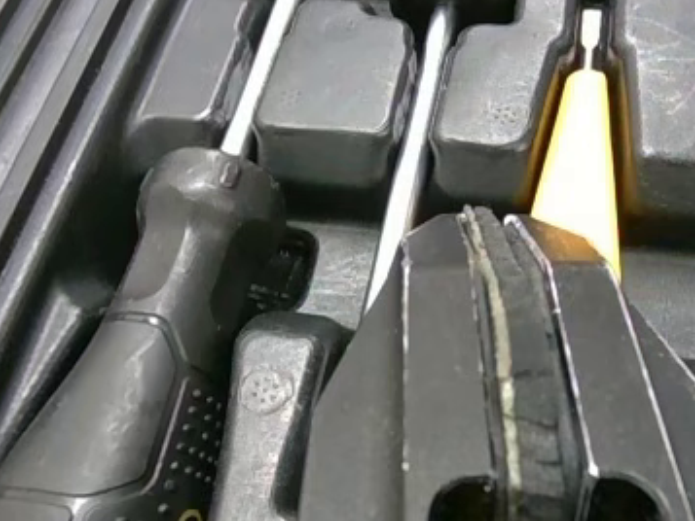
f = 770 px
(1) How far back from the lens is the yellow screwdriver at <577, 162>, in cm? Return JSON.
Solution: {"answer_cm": 10.5}
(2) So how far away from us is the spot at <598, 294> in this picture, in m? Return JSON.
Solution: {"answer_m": 0.071}
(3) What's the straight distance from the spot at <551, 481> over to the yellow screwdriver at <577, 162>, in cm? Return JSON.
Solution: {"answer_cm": 6.0}
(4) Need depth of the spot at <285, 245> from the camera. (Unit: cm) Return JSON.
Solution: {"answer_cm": 12.0}
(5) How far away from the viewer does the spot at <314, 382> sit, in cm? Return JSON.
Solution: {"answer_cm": 9.3}
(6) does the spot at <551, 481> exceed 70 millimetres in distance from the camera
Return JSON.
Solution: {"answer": false}
